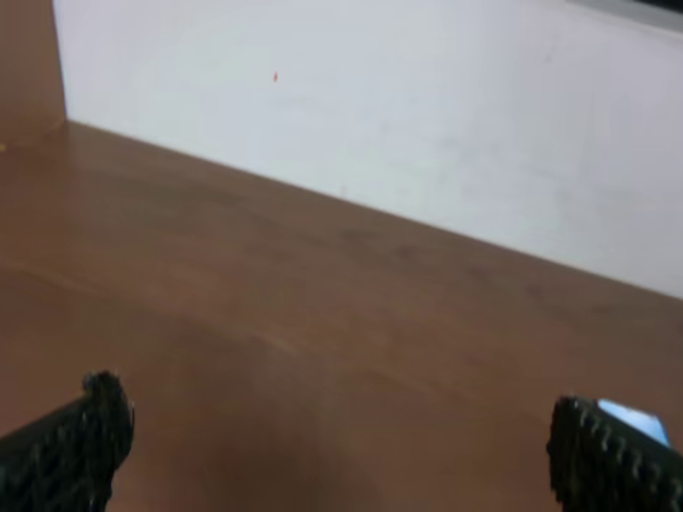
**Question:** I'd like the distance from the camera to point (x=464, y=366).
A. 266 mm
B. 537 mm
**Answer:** B.

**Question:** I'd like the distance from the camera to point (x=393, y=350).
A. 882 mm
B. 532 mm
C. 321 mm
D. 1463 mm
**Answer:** B.

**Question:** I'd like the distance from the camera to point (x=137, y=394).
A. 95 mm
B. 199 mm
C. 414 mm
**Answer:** C.

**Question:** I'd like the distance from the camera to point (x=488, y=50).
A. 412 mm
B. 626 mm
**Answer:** B.

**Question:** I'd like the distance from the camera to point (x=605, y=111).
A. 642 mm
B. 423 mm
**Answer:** A.

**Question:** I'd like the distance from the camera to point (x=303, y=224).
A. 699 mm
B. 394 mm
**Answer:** A.

